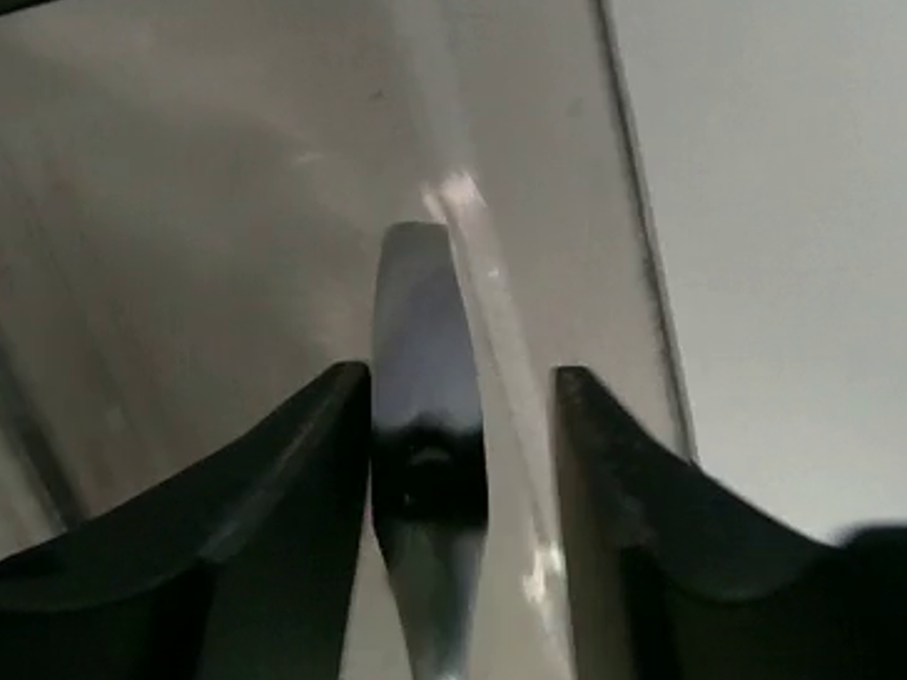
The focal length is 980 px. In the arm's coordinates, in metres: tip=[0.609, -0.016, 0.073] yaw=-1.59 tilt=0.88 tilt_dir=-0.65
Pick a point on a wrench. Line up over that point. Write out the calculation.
Wrench: pixel (427, 335)
Going straight down, the gripper lands at: (344, 325)
Error right in the image ≈ -0.016 m (as if seen from straight overhead; perspective puts the point's pixel right of the landing spot)
Error up in the image ≈ 0.014 m
Image right, in the arm's axes = (cos(yaw), sin(yaw)) = (cos(-1.59), sin(-1.59)) = (-0.019, -1.000)
Image up, in the arm's axes = (-sin(yaw), cos(yaw)) = (1.000, -0.019)
Move = error right × image right + error up × image up = -0.016 × (-0.019, -1.000) + 0.014 × (1.000, -0.019) = (0.014, 0.016) m
Target = tip + move = (0.609, -0.016) + (0.014, 0.016) = (0.623, 0.000) m
Length of the move = √(0.014² + 0.016²) = 0.021 m
Lined up before the move (within 0.02 m)? 0.021 ≥ 0.02, so no
